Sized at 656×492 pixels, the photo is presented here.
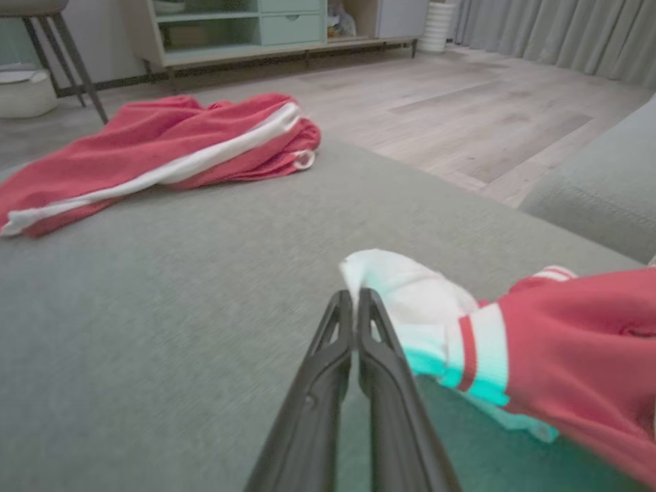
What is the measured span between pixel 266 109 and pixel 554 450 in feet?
1.100

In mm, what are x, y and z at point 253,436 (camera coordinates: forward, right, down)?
(135, -31, 78)

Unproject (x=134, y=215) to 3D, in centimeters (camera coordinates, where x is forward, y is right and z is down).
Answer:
(26.7, -14.6, -2.3)

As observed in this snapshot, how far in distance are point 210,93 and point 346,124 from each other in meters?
0.793

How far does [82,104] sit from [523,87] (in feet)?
8.320

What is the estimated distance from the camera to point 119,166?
0.281m

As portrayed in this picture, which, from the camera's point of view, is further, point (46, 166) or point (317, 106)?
point (317, 106)

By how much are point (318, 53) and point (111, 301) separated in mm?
2809

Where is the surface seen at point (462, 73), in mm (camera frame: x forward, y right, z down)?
(2423, 965, -1232)

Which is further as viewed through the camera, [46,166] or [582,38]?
[582,38]

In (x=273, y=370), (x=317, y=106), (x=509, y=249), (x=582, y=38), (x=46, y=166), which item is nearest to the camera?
(x=273, y=370)

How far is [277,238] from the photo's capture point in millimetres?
239

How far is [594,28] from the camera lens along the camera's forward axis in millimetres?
2556

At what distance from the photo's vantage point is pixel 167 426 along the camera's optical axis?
0.140 m

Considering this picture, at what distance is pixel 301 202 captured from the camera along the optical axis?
0.920 feet

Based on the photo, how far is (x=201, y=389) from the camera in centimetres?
15.2

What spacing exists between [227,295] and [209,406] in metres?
0.067

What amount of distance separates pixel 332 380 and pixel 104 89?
2265mm

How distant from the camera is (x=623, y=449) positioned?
90mm

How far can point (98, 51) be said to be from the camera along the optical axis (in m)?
1.755

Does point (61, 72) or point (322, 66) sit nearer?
point (61, 72)

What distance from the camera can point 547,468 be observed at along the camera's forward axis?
0.388 feet

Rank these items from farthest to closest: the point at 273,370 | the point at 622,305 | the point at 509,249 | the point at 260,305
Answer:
1. the point at 509,249
2. the point at 260,305
3. the point at 273,370
4. the point at 622,305
